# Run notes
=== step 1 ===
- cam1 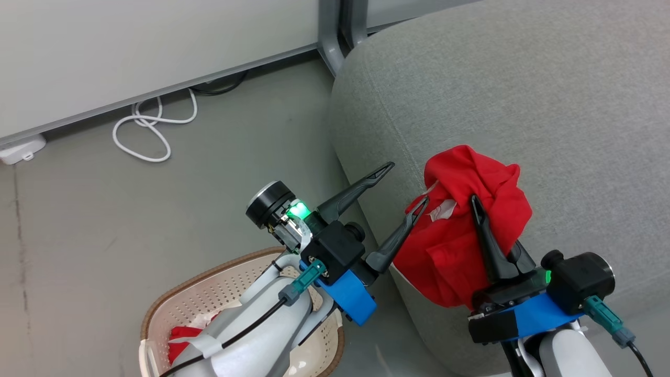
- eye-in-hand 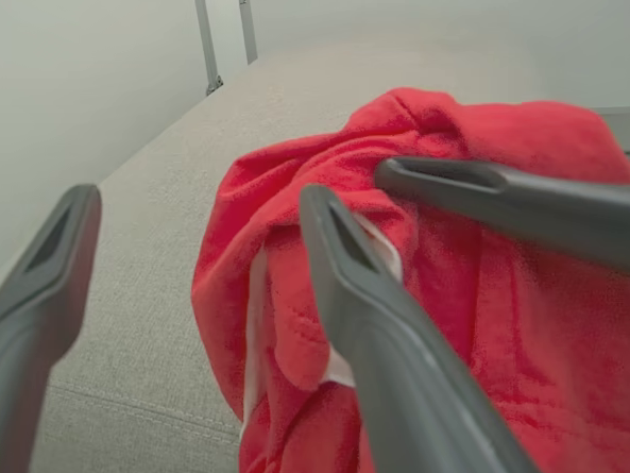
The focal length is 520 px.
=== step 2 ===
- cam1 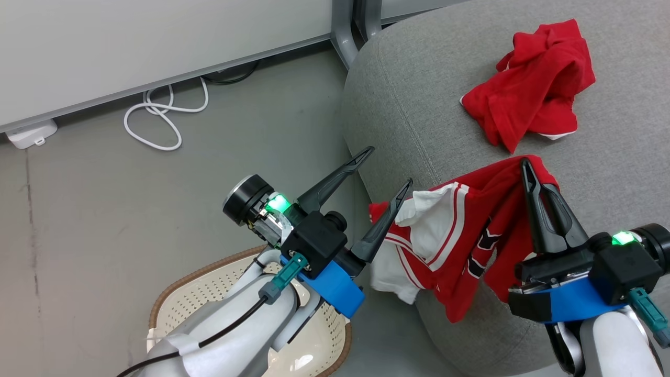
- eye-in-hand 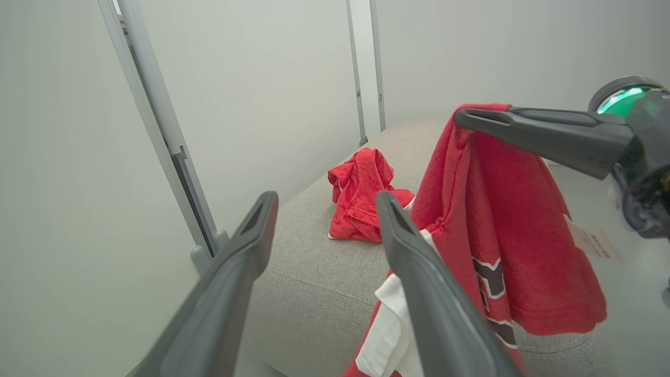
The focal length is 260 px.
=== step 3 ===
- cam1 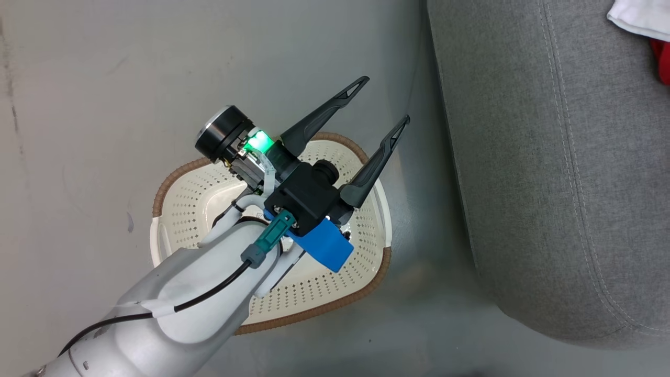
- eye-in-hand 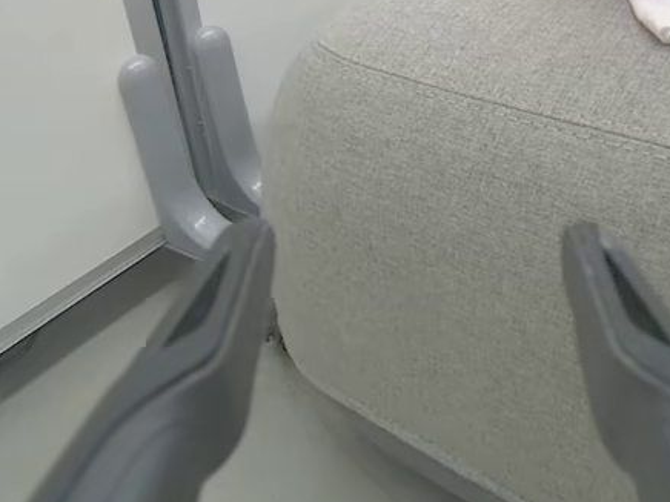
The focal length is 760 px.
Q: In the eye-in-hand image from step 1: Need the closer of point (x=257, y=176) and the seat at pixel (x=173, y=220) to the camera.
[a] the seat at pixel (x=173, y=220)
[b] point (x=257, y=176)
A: b
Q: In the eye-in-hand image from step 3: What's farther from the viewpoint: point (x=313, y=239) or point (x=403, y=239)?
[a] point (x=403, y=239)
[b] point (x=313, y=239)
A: b
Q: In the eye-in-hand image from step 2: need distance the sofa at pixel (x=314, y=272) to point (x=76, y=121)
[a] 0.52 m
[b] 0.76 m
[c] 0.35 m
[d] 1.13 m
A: a
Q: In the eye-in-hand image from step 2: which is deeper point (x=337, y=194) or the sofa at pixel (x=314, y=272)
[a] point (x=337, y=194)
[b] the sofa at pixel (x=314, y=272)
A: a
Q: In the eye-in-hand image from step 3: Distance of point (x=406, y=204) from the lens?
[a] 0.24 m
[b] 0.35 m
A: b
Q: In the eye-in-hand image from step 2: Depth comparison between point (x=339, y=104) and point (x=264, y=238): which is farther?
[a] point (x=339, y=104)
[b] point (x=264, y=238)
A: a
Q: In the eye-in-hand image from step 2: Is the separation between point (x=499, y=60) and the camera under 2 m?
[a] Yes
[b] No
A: a
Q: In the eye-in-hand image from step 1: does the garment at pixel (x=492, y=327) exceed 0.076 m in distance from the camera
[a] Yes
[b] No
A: a
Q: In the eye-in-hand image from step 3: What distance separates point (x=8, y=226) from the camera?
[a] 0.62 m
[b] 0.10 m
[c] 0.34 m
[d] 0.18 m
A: a
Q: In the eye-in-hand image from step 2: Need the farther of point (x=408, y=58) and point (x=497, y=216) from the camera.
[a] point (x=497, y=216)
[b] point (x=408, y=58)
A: b
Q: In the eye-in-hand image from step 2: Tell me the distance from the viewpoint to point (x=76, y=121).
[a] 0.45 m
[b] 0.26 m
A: a
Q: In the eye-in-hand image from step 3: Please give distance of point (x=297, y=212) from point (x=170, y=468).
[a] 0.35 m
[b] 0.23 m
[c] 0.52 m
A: a
